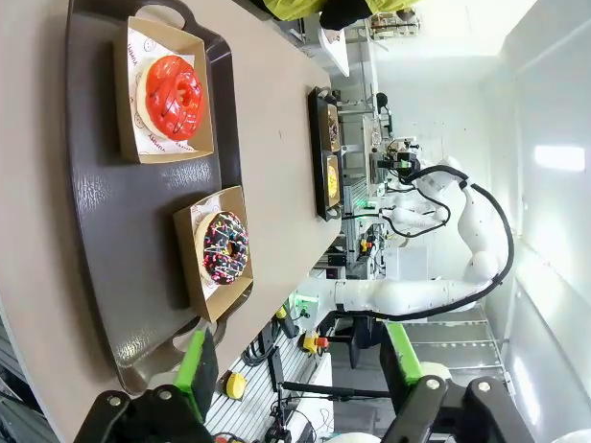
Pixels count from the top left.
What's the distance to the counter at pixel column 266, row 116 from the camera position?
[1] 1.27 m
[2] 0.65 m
2

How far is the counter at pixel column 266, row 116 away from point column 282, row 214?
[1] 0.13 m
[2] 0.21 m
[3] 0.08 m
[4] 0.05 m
2

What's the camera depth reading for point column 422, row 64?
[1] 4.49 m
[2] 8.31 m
1

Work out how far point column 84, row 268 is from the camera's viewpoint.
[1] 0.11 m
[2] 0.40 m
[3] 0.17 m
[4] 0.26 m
4

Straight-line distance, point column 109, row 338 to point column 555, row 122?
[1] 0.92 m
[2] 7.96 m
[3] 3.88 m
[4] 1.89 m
3

